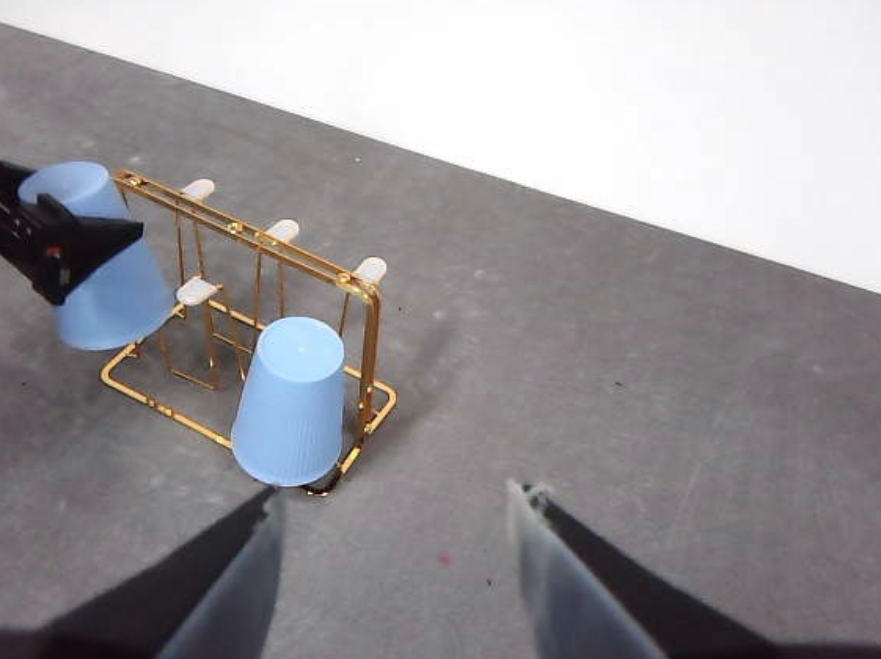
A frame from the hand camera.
Question: How far should you strafe to line up with the rack at (236,229)? Give it in mm. No need to be exact. Tell me briefly.
Answer: 120mm left.

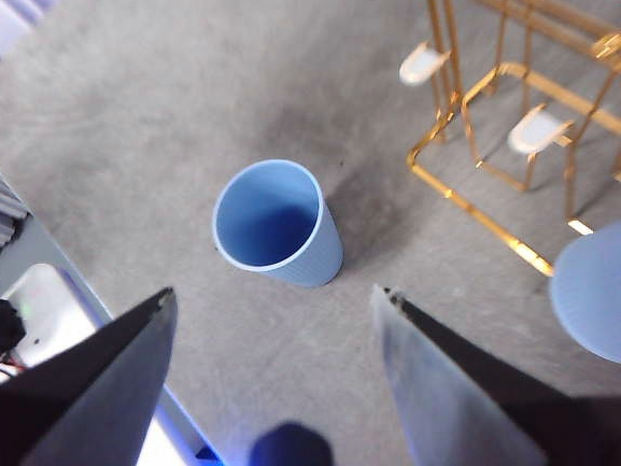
Question: How far should you strafe to line up with the upright cup at (274,224)? Give it in mm. No need to be exact. Tell me briefly.
Answer: 8mm left.

